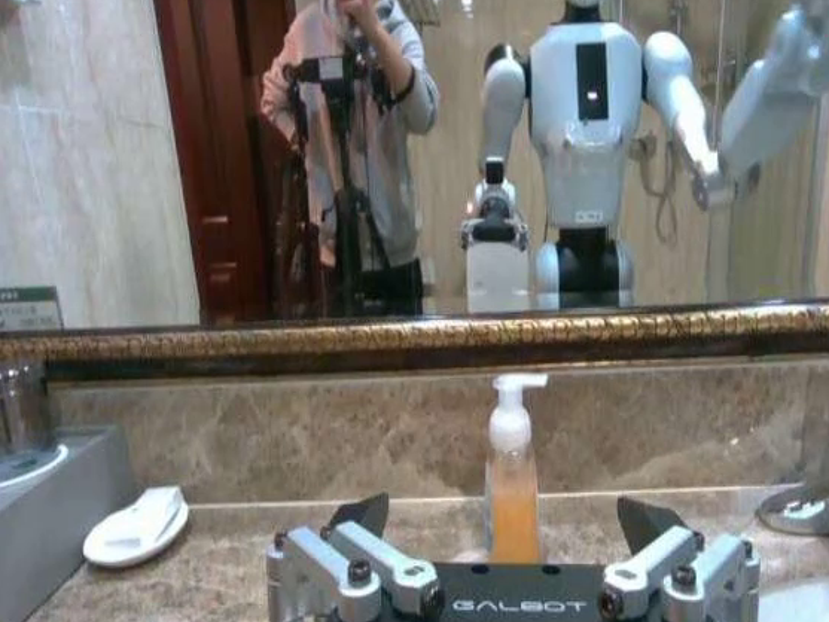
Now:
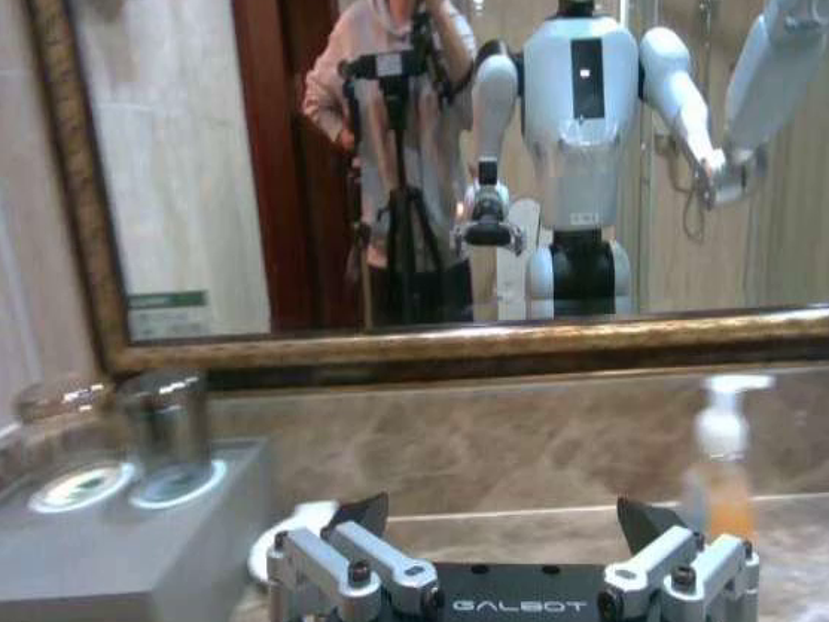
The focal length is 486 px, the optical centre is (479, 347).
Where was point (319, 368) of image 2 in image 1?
[163, 361]
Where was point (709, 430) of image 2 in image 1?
[498, 424]
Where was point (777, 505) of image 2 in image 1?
[604, 498]
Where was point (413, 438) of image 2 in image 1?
[255, 428]
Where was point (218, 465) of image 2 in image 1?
[62, 451]
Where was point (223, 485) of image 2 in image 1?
[52, 471]
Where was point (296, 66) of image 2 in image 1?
[254, 66]
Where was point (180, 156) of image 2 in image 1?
[93, 157]
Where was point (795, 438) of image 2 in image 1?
[622, 434]
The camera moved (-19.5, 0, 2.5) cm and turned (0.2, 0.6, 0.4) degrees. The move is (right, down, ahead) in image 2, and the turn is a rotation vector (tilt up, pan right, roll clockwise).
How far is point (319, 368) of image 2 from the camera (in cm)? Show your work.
In image 1: (163, 361)
Lens distortion: small
Without the rotation = (163, 361) rotated by (-0.2, -0.6, -0.4) degrees = (156, 365)
Disparity in x = 156 - 319 = -163 px
Pixels from centre = 156 - 479 = -323 px
Depth = (focal length × move right - pixels from centre × move ahead) / disparity = (486 × (-19.5) - (-323) × 2.5) / (-163) = (-9477 - (-807.5)) / (-163) = -8669.5 / (-163) = 53.2 cm
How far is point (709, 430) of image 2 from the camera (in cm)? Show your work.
In image 1: (498, 424)
Lens distortion: small, but non-square pixels can throw off triangulation
Depth by eye ≈ 43.7 cm
